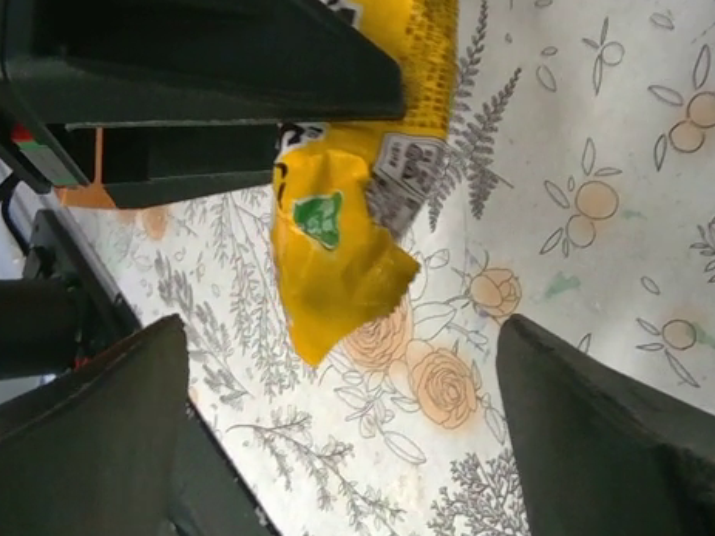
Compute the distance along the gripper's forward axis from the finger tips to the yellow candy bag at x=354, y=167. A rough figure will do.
3 cm.

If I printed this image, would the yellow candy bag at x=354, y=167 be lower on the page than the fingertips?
No.

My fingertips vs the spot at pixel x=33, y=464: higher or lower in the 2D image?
Higher.

